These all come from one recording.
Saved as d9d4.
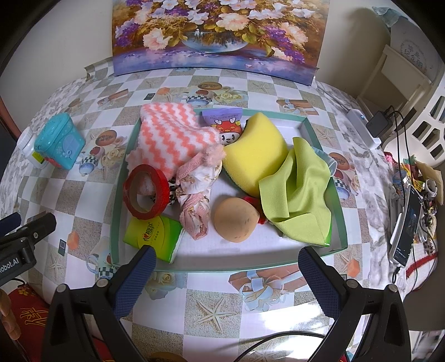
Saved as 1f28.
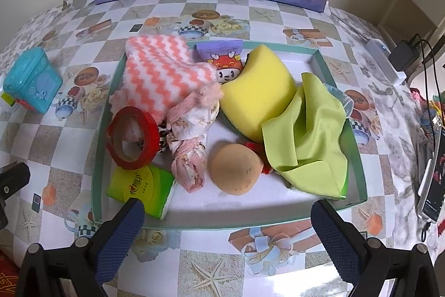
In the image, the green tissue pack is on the left.
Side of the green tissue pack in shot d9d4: left.
